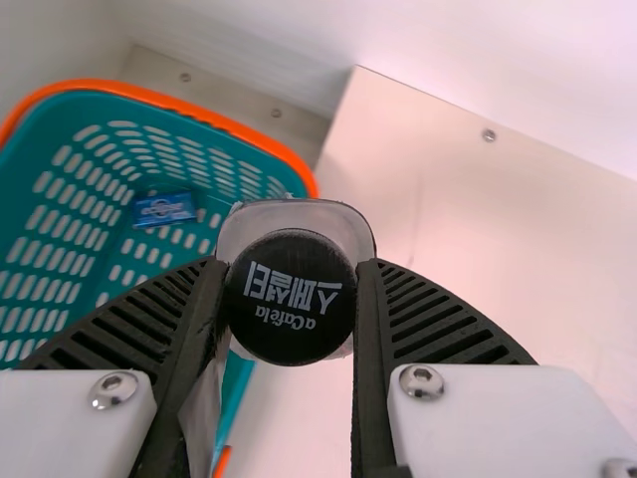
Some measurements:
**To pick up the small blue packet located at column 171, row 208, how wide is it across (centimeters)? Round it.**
4 cm

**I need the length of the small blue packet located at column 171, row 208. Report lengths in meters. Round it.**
0.08 m

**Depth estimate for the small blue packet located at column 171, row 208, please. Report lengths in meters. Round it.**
0.50 m

